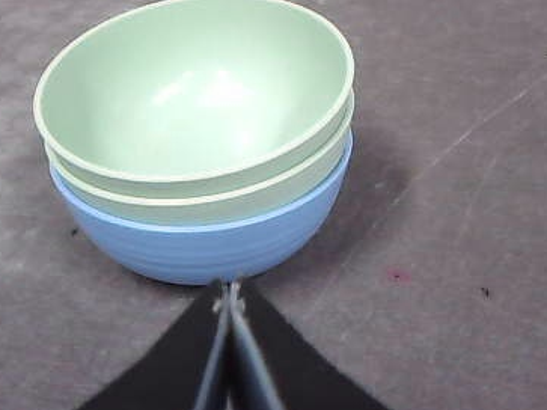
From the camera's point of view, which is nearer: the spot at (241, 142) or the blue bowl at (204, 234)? The blue bowl at (204, 234)
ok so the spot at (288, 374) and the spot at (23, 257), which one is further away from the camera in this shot The spot at (23, 257)
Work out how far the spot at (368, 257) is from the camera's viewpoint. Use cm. 32.0 centimeters
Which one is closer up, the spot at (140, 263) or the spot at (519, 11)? The spot at (140, 263)
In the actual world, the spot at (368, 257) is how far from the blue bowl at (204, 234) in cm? 9.7 centimeters
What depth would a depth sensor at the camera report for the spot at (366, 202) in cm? 35.3 centimeters
